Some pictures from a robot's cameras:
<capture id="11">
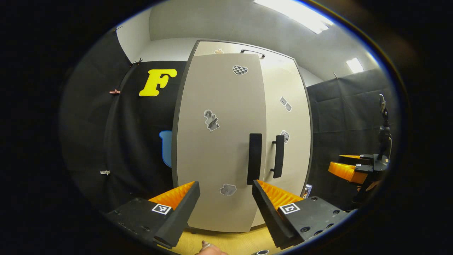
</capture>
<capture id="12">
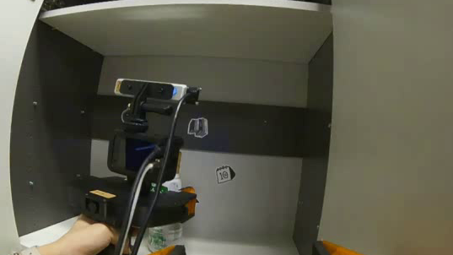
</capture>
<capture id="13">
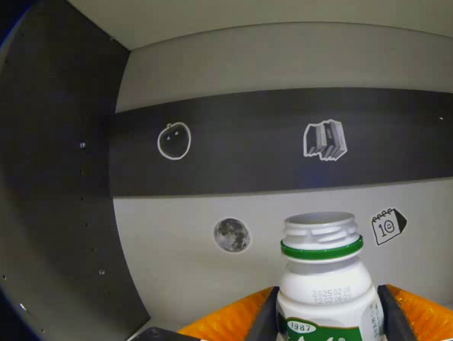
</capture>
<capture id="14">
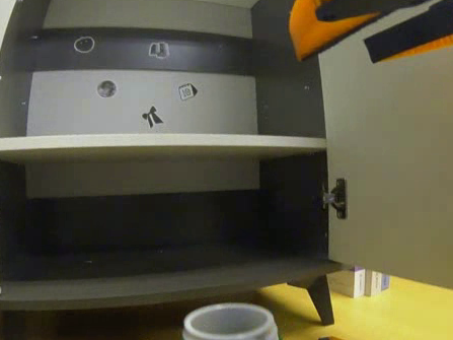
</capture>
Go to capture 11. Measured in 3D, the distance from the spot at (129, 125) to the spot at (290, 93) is 1.03 m.
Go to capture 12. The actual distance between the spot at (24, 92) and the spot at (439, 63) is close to 0.52 m.
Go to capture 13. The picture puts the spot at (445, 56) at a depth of 0.18 m.
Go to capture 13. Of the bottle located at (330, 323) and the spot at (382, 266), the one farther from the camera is the spot at (382, 266).
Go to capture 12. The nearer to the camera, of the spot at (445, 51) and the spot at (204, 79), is the spot at (445, 51).
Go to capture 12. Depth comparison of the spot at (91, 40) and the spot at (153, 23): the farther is the spot at (91, 40).
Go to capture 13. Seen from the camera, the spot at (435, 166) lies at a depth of 0.19 m.
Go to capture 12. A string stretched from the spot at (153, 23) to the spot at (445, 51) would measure 0.40 m.
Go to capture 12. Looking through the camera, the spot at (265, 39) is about 0.43 m away.
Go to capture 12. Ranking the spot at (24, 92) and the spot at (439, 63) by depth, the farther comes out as the spot at (24, 92).
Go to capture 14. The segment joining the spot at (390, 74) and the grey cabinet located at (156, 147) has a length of 0.31 m.
